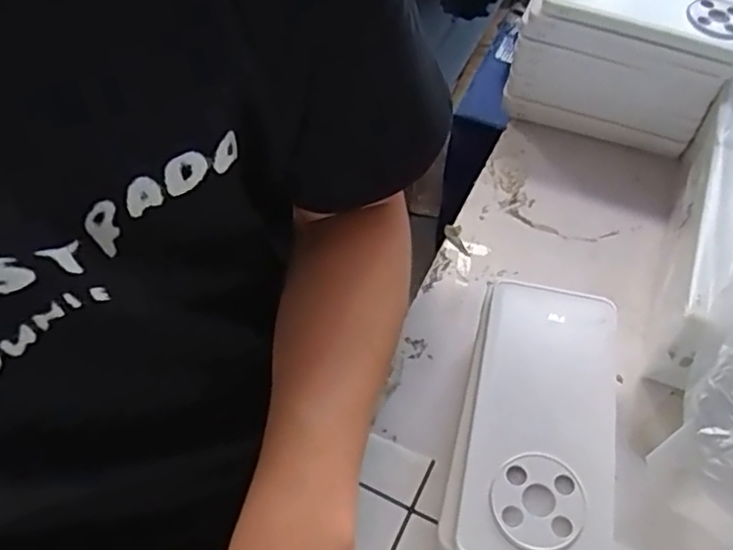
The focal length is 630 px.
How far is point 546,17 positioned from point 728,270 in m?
0.255

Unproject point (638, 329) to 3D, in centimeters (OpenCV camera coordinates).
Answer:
(19.6, 3.9, 43.4)

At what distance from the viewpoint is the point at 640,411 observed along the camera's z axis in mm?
406

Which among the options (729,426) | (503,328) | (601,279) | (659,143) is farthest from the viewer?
(659,143)

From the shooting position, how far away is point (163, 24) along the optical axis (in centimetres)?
40.2

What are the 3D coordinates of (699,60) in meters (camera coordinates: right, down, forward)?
(0.257, -0.166, 0.467)

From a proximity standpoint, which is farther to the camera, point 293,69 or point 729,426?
point 293,69

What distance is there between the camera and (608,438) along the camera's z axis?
1.078ft

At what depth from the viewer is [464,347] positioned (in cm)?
43.3

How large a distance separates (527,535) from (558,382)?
9.0 cm

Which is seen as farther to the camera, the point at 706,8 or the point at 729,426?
the point at 706,8

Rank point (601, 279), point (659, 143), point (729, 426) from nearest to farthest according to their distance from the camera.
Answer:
point (729, 426)
point (601, 279)
point (659, 143)

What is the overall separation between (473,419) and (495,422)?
0.012m

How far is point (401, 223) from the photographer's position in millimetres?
401

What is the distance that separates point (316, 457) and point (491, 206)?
0.931 feet

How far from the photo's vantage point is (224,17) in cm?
39.2

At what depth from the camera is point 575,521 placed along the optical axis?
0.992 ft

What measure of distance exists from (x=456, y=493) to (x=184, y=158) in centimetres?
20.6

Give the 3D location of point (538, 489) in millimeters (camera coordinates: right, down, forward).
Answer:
(89, 111, 312)

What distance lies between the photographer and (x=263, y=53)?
1.292 feet

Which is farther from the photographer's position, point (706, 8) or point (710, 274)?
point (706, 8)

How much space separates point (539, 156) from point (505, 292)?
20.4cm

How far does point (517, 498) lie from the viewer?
12.18 inches
